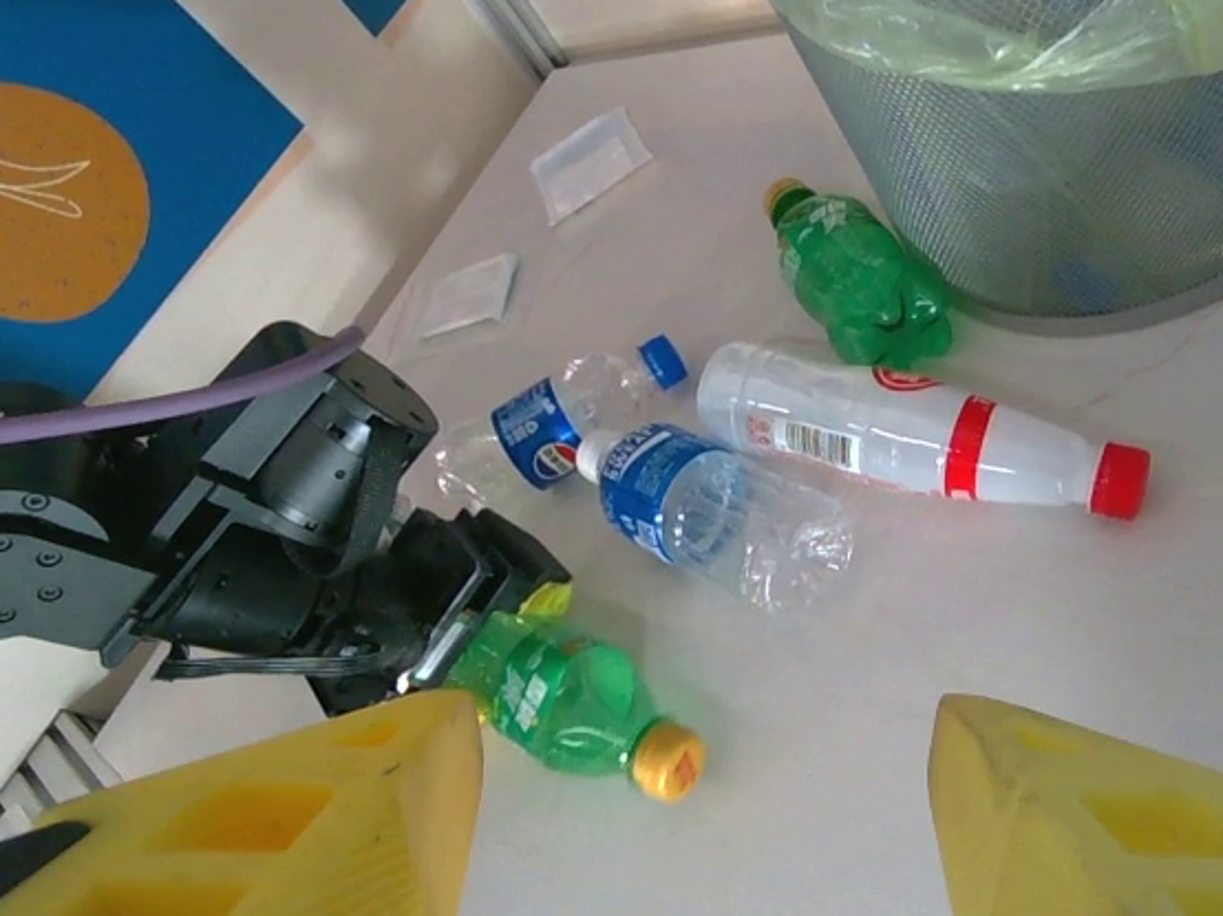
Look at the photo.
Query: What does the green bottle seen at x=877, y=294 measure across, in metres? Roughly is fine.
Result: Approximately 0.06 metres.
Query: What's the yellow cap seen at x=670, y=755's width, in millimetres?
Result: Approximately 30 millimetres.
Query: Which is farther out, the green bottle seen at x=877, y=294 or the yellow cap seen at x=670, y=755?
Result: The green bottle.
